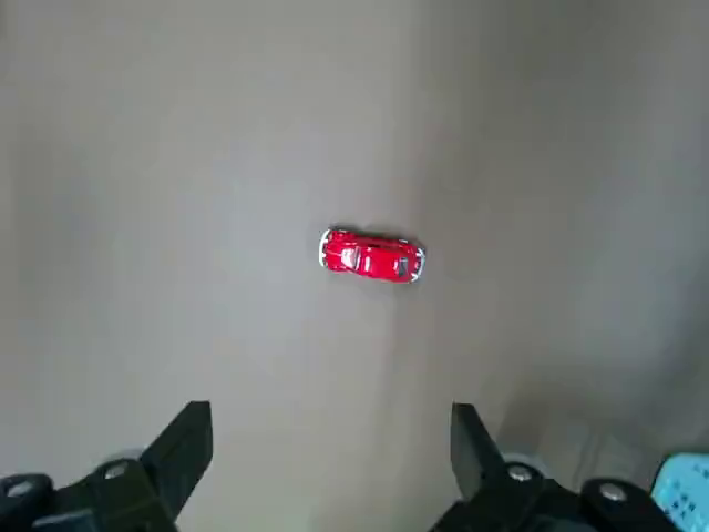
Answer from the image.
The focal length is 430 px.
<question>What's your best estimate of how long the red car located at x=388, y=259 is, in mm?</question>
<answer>~119 millimeters</answer>
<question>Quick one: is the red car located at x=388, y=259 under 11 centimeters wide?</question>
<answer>yes</answer>
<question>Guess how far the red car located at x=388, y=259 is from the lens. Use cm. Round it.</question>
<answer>~47 centimeters</answer>
